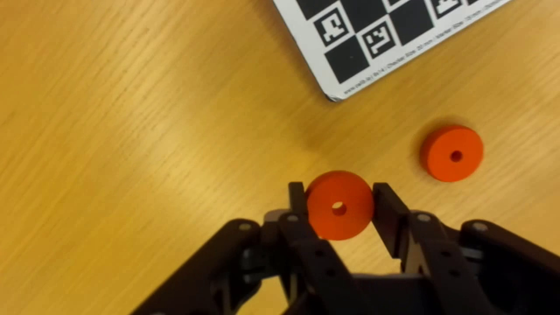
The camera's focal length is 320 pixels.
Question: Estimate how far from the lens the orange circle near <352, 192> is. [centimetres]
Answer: The orange circle near <352, 192> sits about 16.4 cm away.

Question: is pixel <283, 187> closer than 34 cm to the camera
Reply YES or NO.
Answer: YES

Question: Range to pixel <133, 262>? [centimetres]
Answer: Pixel <133, 262> sits about 23.1 cm away.

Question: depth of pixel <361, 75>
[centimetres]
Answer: Its depth is about 18.4 cm.

